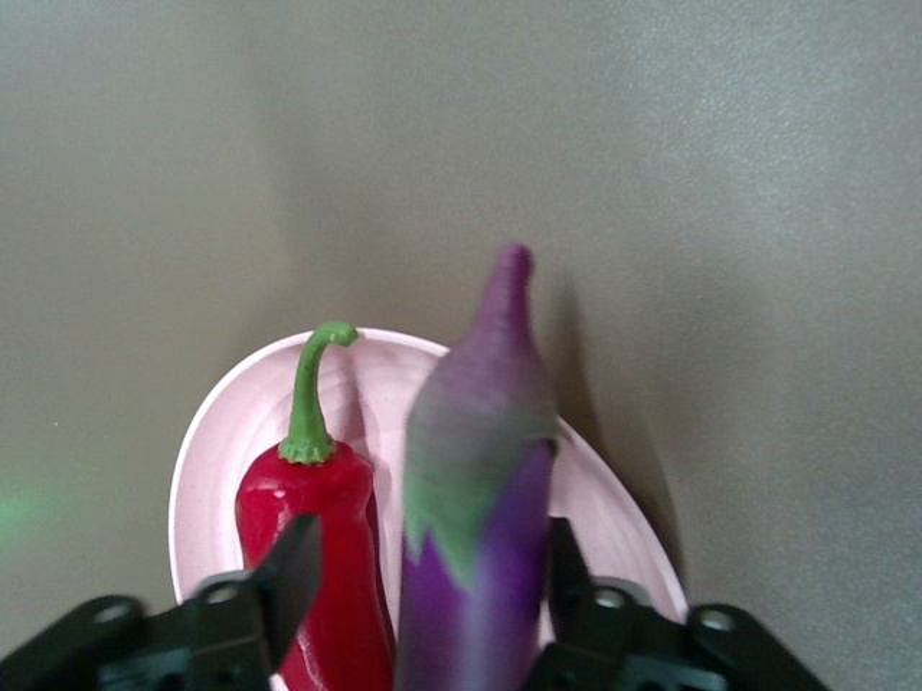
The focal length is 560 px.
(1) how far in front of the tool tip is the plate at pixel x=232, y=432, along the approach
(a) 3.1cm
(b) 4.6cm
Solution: b
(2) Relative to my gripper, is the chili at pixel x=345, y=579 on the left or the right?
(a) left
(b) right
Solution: a
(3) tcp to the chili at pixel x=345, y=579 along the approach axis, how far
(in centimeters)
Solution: 1.7cm
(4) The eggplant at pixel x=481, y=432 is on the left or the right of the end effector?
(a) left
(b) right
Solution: b
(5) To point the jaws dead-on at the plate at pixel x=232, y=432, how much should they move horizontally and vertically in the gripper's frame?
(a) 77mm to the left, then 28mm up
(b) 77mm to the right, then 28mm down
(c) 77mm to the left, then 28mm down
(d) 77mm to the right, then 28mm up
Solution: a
